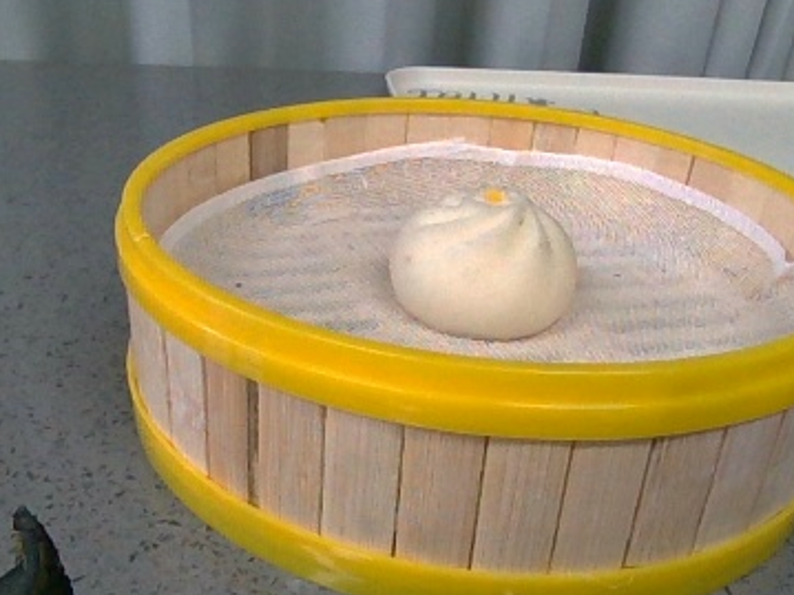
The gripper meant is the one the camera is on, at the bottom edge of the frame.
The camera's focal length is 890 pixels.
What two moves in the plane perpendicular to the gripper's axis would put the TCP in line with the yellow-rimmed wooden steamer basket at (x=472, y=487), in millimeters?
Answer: right by 17; down by 40
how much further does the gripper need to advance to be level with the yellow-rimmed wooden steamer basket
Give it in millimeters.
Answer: 73
